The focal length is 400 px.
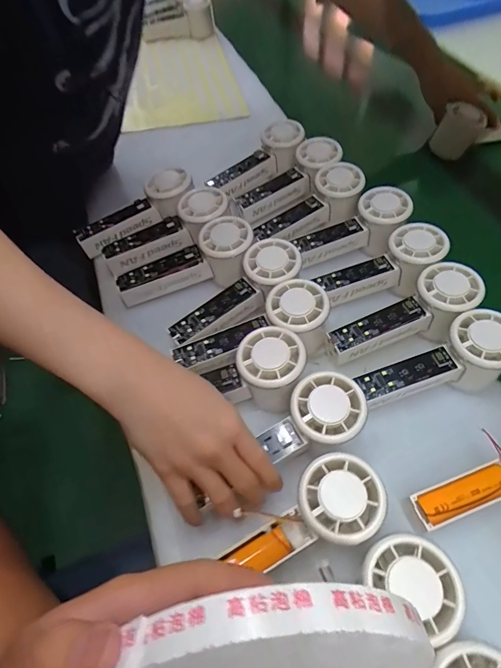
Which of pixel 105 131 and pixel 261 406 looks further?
pixel 105 131

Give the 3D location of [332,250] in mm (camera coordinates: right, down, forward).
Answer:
(93, -95, 451)

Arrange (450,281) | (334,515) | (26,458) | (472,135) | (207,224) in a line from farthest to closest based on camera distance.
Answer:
(26,458) > (472,135) > (207,224) > (450,281) > (334,515)

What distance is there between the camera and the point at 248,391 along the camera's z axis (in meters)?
0.350

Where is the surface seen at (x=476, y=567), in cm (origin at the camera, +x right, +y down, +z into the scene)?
(17.4, 17.9, 30.4)

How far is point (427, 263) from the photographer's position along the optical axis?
389mm

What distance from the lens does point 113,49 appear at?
338 millimetres

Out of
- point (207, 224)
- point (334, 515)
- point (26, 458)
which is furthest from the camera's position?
point (26, 458)

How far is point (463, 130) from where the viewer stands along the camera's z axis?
568 mm

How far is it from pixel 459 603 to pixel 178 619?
0.181 meters

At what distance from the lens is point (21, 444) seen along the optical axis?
1.203m

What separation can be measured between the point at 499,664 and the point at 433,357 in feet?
0.678

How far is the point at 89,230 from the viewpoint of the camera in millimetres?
452

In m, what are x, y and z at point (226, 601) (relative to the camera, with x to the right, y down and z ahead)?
(-0.008, 0.092, 0.136)

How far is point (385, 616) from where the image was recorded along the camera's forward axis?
0.142m

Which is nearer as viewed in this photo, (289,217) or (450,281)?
(450,281)

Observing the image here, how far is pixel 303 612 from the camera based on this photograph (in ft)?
0.435

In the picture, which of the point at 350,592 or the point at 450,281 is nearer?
the point at 350,592

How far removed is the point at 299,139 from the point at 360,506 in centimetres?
45.3

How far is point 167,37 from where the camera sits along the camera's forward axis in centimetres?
89.1

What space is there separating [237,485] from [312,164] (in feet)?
1.269

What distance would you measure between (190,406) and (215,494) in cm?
7.0

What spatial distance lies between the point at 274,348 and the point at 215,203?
198mm
